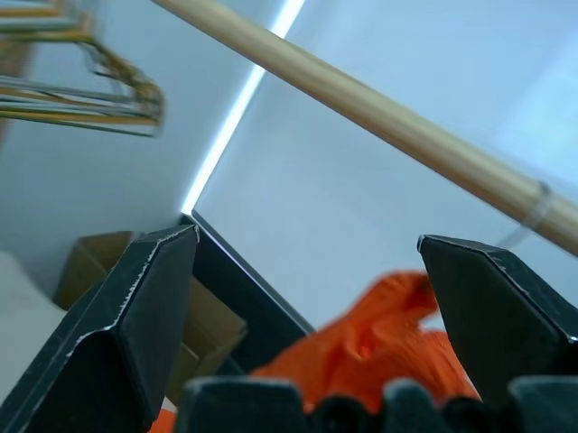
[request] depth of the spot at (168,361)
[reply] 7.9 cm
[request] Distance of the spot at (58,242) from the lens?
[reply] 83.2 cm
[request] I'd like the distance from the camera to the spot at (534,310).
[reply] 6.3 cm
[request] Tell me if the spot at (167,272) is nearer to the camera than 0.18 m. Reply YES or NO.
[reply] YES
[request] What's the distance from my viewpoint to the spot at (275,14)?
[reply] 83.4 cm
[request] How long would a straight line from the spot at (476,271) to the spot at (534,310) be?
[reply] 1.6 cm
